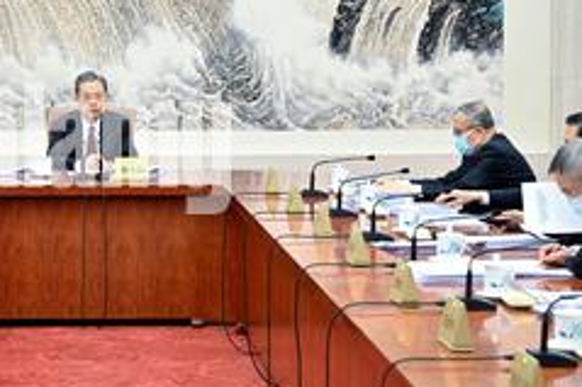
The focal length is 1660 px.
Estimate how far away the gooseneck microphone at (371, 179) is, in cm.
676.4
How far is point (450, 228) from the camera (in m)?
6.273
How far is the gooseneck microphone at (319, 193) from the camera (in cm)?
764.1
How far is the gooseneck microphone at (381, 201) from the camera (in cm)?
591.4
